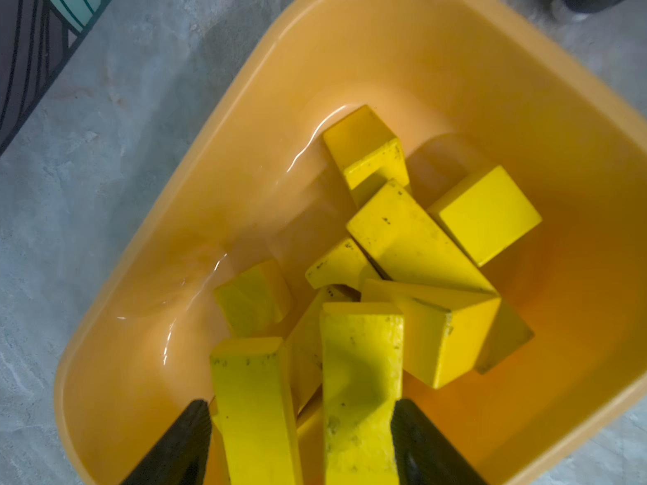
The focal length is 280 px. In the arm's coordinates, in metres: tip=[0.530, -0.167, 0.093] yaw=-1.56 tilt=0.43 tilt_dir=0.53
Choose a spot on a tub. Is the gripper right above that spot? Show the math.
Tub: pixel (466, 64)
Where the gripper would land: (327, 327)
Error right in the image ≈ 0.059 m
Error up in the image ≈ 0.118 m
Image right, in the arm's axes = (cos(yaw), sin(yaw)) = (cos(-1.56), sin(-1.56)) = (0.011, -1.000)
Image up, in the arm's axes = (-sin(yaw), cos(yaw)) = (1.000, 0.011)
Move = error right × image right + error up × image up = 0.059 × (0.011, -1.000) + 0.118 × (1.000, 0.011) = (0.119, -0.058) m
Goal = tip + move = (0.530, -0.167) + (0.119, -0.058) = (0.649, -0.225) m
Length of the move = √(0.119² + (-0.058)²) = 0.132 m
Lined up (within 0.02 m)? 0.132 ≥ 0.02, so no
